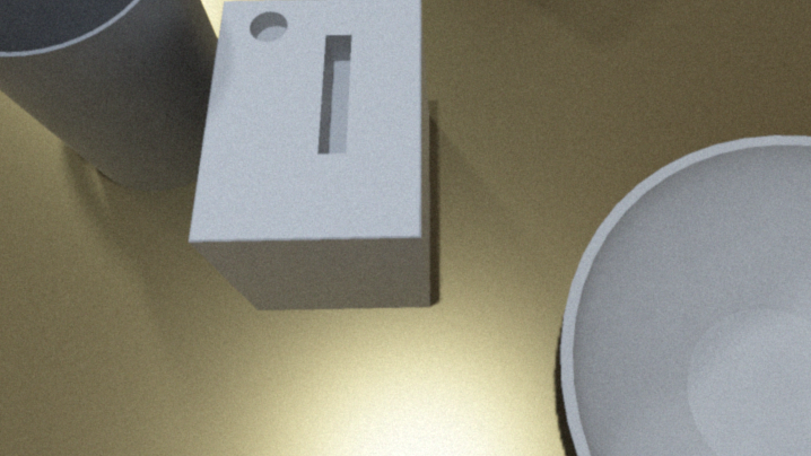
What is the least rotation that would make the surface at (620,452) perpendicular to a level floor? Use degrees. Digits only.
50
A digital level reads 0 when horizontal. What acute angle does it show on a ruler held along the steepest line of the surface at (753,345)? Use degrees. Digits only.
0
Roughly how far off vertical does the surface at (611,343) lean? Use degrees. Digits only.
51
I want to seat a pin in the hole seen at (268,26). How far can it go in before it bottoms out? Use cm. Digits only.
0.8
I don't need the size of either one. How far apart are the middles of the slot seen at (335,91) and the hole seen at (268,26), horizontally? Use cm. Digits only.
3.6
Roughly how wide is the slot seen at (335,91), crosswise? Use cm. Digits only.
0.9
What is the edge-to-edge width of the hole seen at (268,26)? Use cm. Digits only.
1.3
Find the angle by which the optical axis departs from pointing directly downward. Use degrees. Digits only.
23
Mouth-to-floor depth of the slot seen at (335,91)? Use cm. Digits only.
1.4
